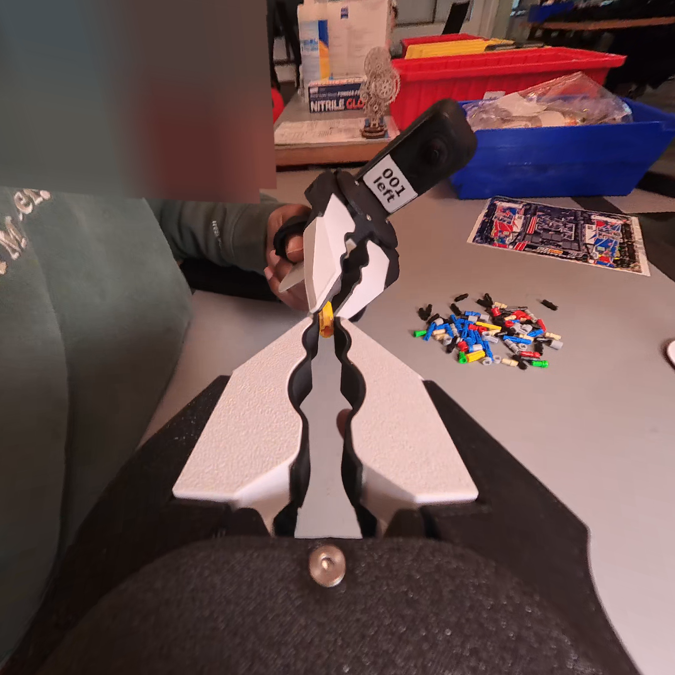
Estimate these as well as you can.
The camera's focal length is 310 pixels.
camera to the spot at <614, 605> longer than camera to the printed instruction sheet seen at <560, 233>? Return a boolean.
false

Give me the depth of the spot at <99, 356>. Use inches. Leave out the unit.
8.9

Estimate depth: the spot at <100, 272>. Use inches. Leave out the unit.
9.7

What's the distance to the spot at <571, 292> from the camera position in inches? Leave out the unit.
14.0

